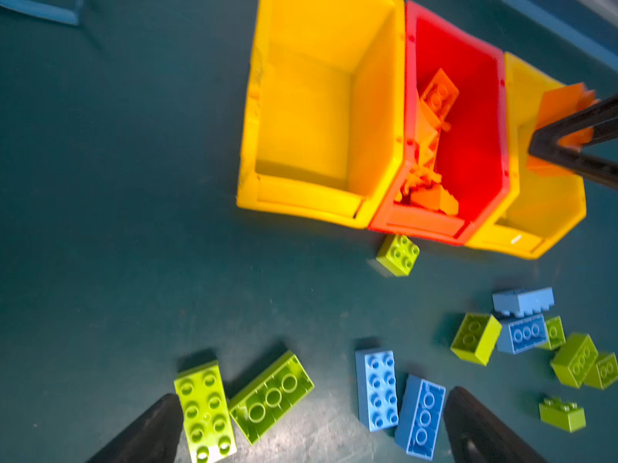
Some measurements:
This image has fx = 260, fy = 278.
A vertical line starts at the photo's centre and slides sideways. To cross the small green lego at pixel <478, 333> before reaching a side edge, which way should it slide, left or right? right
To line the small green lego at pixel <478, 333> up horizontally with the lime green lego at pixel <277, 389> in the image, which way should it not slide, left or right? right
Suppose a straight sweep across the picture passes the lime green lego at pixel <277, 389> and then the small green brick at pixel <573, 360>. Does it end on the right or left side? right
If depth is the z coordinate along the optical axis, pointing away from the lens, is the depth of the lime green lego at pixel <277, 389> higher than that of the small green brick at pixel <573, 360>? no
